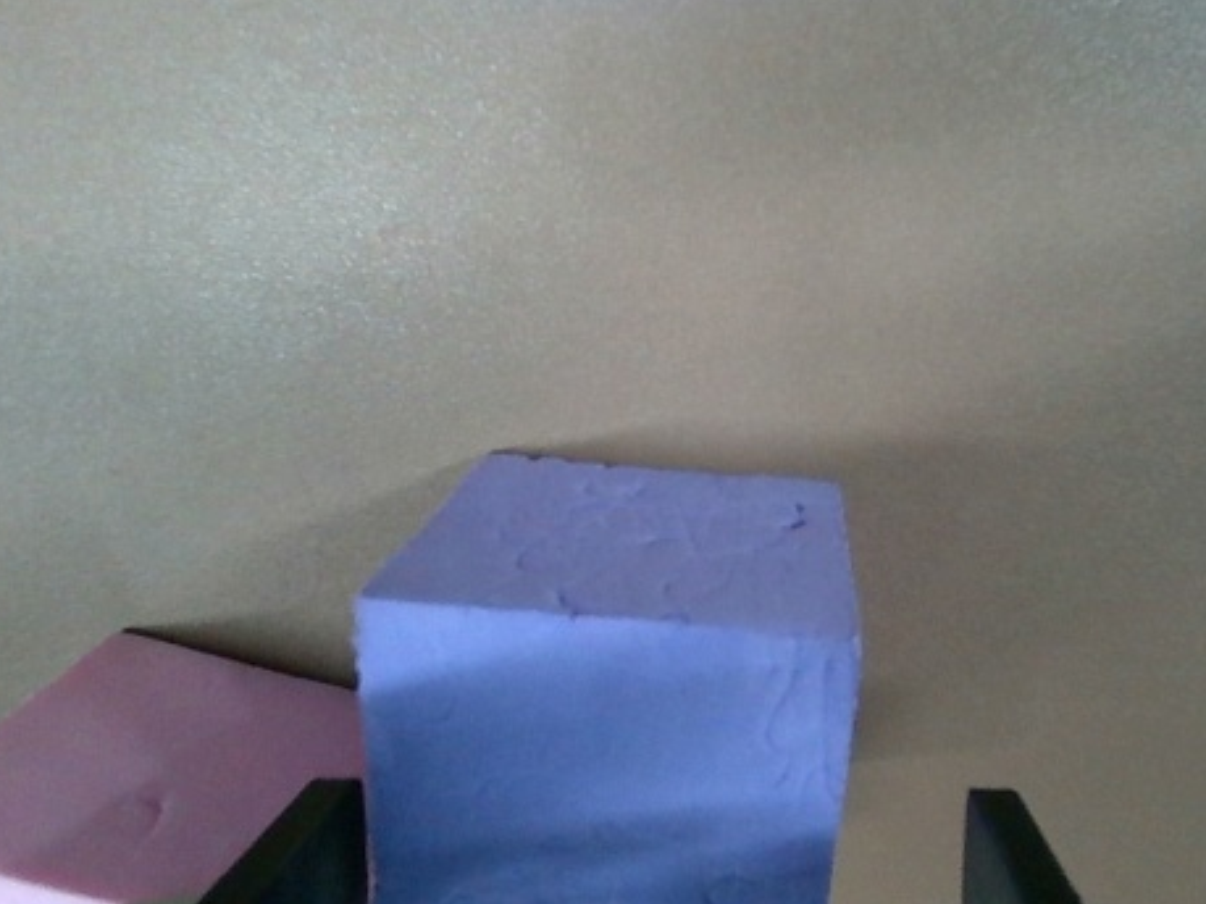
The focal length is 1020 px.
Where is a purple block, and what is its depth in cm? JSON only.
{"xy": [608, 653], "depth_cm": 12.3}
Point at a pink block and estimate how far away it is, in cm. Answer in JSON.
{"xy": [119, 792], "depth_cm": 15.3}
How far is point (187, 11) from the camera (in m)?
0.158
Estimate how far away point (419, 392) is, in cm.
17.6
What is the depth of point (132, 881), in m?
0.138
